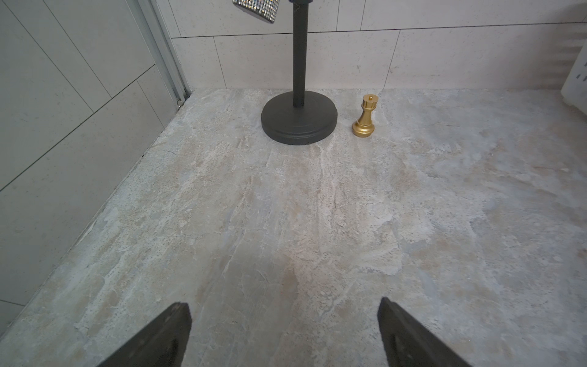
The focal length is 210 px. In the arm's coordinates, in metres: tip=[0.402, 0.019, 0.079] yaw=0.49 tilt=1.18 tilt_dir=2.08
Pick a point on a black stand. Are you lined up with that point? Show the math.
Black stand: pixel (299, 119)
Going straight down, the gripper lands at: (292, 333)
Gap right in the picture ≈ 0.015 m
Gap up in the picture ≈ 0.224 m
Picture right, in the arm's axes = (cos(yaw), sin(yaw)) = (cos(0.49), sin(0.49)) = (0.882, 0.471)
Picture up, in the arm's axes = (-sin(yaw), cos(yaw)) = (-0.471, 0.882)
Move = gap right · picture right + gap up · picture up = 0.015 · (0.882, 0.471) + 0.224 · (-0.471, 0.882) = (-0.092, 0.205) m
Goal = tip + move = (0.402, 0.019) + (-0.092, 0.205) = (0.310, 0.224) m
Distance to move = √((-0.092)² + 0.205²) = 0.225 m
Lined up (within 0.02 m)? 0.225 ≥ 0.02, so no
